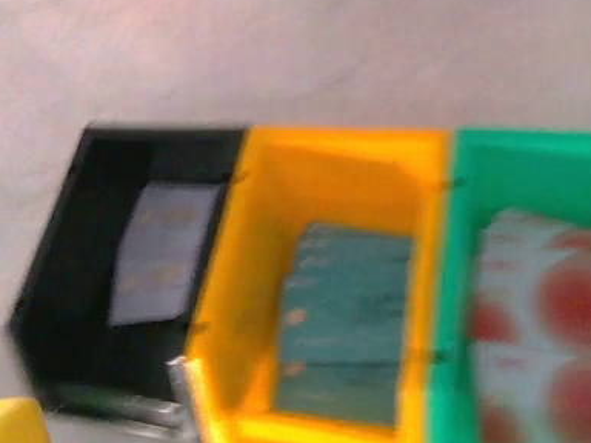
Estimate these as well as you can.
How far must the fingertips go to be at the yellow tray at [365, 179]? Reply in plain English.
Straight-line range from the fingertips to the yellow tray at [365, 179]: 0.281 m.
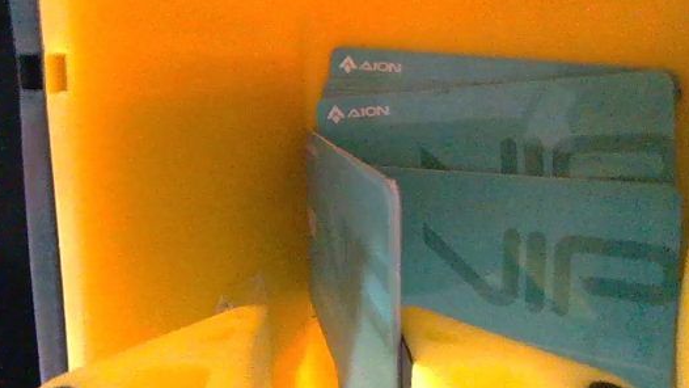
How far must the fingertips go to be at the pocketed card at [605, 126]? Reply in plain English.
Straight-line range from the fingertips to the pocketed card at [605, 126]: 0.074 m.
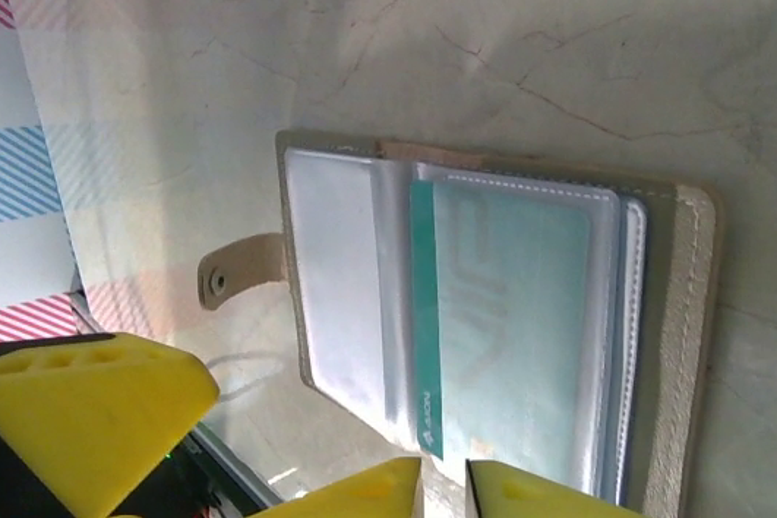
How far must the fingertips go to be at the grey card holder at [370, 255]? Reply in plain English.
Straight-line range from the fingertips to the grey card holder at [370, 255]: 0.104 m.
